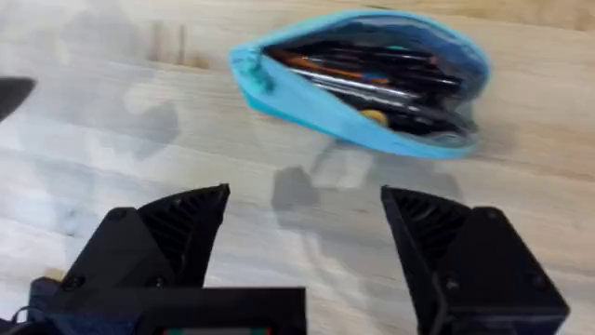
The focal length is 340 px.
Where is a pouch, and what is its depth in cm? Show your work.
Pixel: (282, 94)
Edge pixels: (232, 51), (475, 97)
Span in pixels = sqrt((475 - 232)^2 + (97 - 51)^2) = 247 px
Actual span: about 21.7 cm
Depth = focal length * actual span / span in pixels = 340 * 21.7 / 247 = 29.9 cm
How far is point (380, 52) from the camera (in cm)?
31.2
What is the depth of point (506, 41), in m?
0.330
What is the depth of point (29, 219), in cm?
43.1
